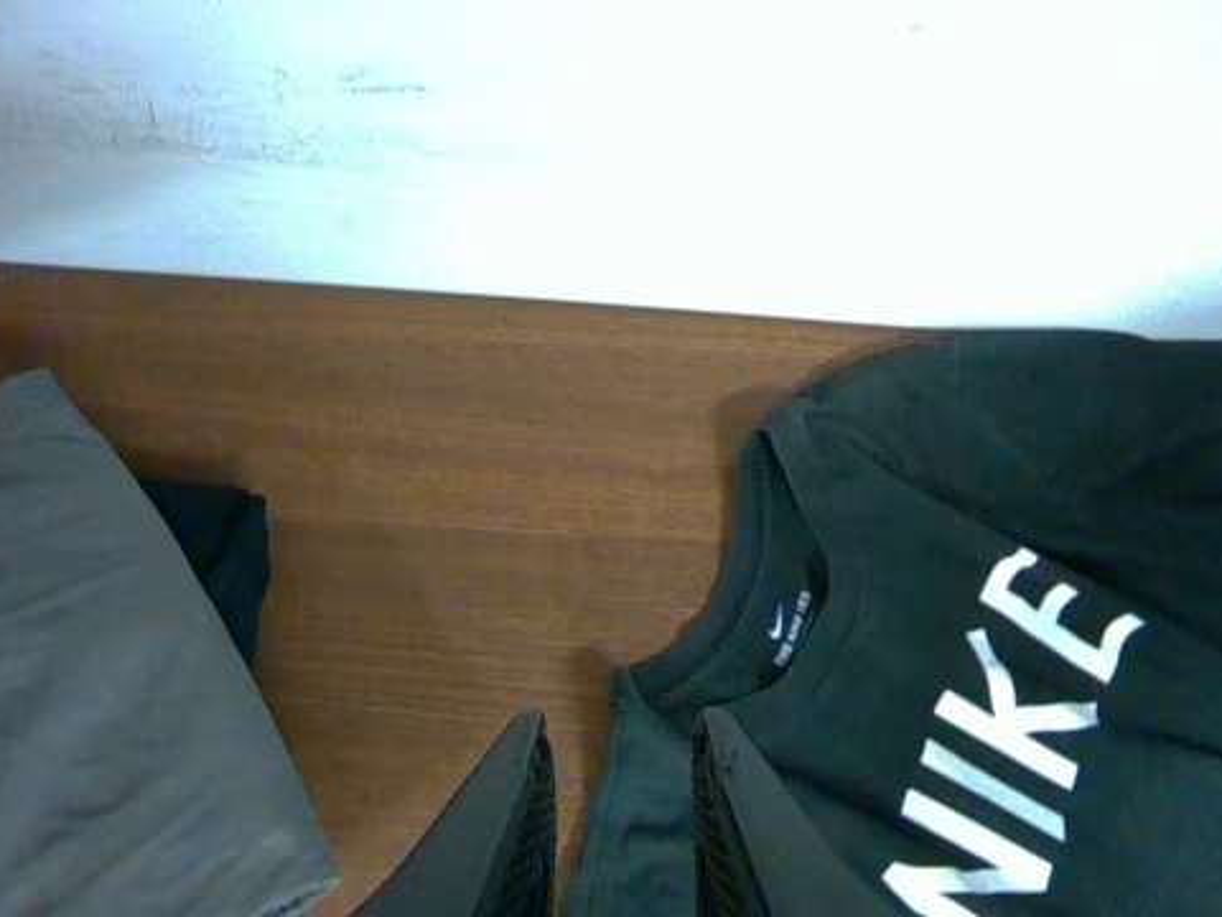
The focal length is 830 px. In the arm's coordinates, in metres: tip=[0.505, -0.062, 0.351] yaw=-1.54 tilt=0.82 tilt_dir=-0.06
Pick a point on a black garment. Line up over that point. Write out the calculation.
Black garment: at (212, 518)
Spot straight below the gripper: (562, 765)
Gap right in the picture ~ -0.179 m
Gap up in the picture ~ 0.114 m
Picture right, in the arm's axes = (cos(yaw), sin(yaw)) = (cos(-1.54), sin(-1.54)) = (0.031, -1.000)
Picture up, in the arm's axes = (-sin(yaw), cos(yaw)) = (1.000, 0.031)
Move = gap right * picture right + gap up * picture up = -0.179 * (0.031, -1.000) + 0.114 * (1.000, 0.031) = (0.108, 0.183) m
Goal = tip + move = (0.505, -0.062) + (0.108, 0.183) = (0.613, 0.121) m
Distance to move = sqrt(0.108**2 + 0.183**2) = 0.212 m
Lined up already (within 0.02 m)? 0.212 >= 0.02, so no
